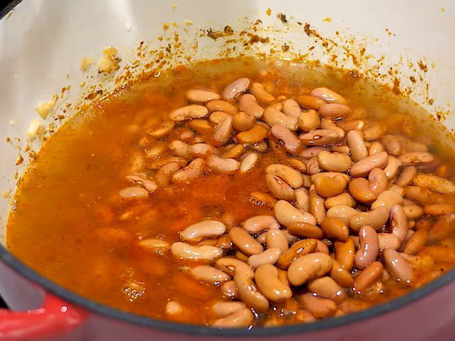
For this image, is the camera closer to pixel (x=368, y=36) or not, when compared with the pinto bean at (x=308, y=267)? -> no
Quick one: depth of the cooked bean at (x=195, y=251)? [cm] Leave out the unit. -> 41.2
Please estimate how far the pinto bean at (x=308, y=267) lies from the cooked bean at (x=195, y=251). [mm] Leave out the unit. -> 48
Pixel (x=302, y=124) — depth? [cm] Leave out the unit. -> 47.2
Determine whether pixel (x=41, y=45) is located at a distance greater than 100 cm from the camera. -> no
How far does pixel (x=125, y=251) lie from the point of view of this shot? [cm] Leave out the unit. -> 42.0
